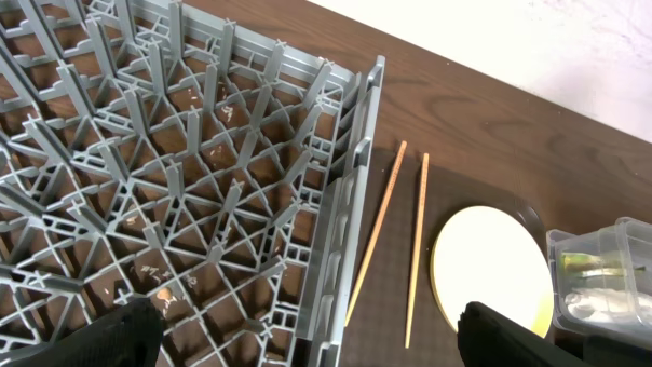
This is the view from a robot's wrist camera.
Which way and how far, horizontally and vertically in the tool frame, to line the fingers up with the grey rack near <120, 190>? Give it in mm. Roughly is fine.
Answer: left 181, down 72
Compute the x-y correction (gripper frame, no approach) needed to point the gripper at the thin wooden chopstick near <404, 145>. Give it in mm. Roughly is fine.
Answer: right 128, down 76
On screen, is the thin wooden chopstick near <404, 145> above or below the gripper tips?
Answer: above
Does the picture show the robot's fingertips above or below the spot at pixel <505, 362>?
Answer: above
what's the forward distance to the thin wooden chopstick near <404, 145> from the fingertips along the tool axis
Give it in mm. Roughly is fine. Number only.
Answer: 384
